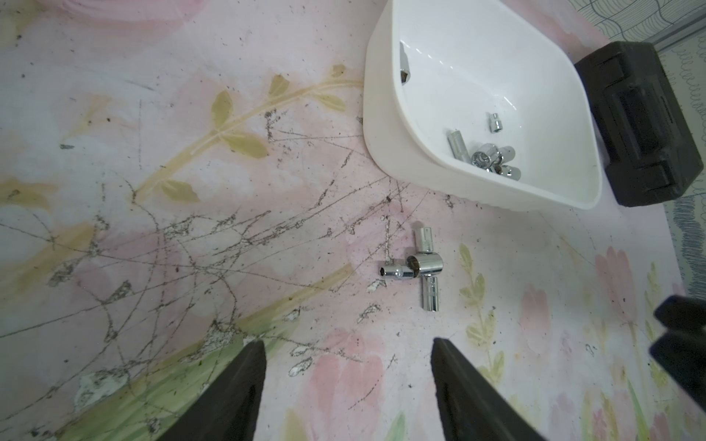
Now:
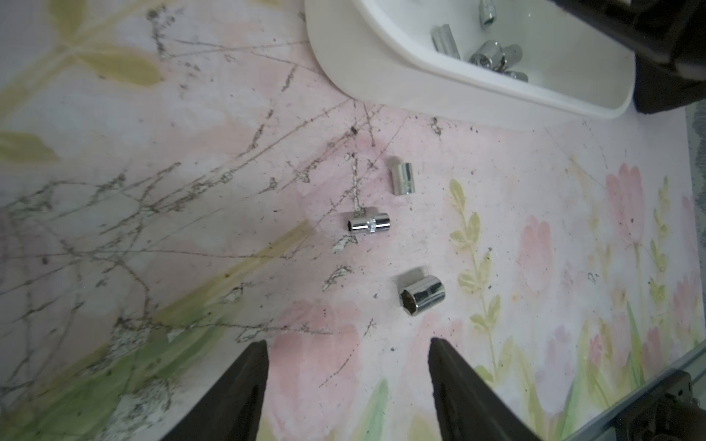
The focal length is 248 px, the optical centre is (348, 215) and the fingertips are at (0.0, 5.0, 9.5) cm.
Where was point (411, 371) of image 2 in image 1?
[425, 410]
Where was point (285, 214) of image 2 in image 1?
[335, 256]
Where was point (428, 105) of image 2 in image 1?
[443, 186]
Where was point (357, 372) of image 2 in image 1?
[380, 402]
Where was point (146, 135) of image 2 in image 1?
[252, 190]
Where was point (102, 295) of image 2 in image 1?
[207, 301]
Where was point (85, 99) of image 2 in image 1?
[221, 163]
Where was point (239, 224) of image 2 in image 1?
[303, 260]
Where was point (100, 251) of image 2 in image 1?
[211, 268]
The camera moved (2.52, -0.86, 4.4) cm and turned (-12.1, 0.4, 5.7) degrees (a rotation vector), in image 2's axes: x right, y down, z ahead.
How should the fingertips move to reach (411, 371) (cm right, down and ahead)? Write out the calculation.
Same point in image 1: (425, 410)
Lens distortion: small
Corrected for the turn = (425, 410) rotated by (12.1, -0.4, -5.7) degrees = (428, 329)
Shift in y = 329 - 371 = -42 px
Pixels from centre = 329 - 215 = 114 px
Depth = (focal length * move down - pixels from centre * move ahead) / shift = (248 * (-0.86) - 114 * 4.4) / (-42) = (-213.28 - 501.6) / (-42) = -714.88 / (-42) = 17.0 cm
Right of the camera ≈ 4.3 cm
Down from the camera ≈ 10.0 cm
From the fingertips = (right, down, depth) - fingertips = (4.3, 10.0, 17.0) - (0.0, 5.0, 9.5) = (4.3, 5.0, 7.5) cm
Between the fingers? no
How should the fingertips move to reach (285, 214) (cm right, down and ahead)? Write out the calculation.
Same point in image 1: (335, 256)
Lens distortion: small
Corrected for the turn = (335, 256) rotated by (12.1, -0.4, -5.7) degrees = (335, 204)
Shift in x = 335 - 285 = 50 px
Pixels from centre = 335 - 348 = -13 px
Depth = (focal length * move right - pixels from centre * move ahead) / shift = (248 * 2.52 - (-13) * 4.4) / 50 = (624.96 - (-57.2)) / 50 = 682.16 / 50 = 13.6 cm
Right of the camera = (x - centre x) * depth / focal length = (285 - 348) * 13.6 / 248 = -3.5 cm
Down from the camera = (y - centre y) * depth / focal length = (214 - 215) * 13.6 / 248 = -0.1 cm
From the fingertips = (right, down, depth) - fingertips = (-3.5, -0.1, 13.6) - (0.0, 5.0, 9.5) = (-3.5, -5.1, 4.1) cm
Between the fingers? no
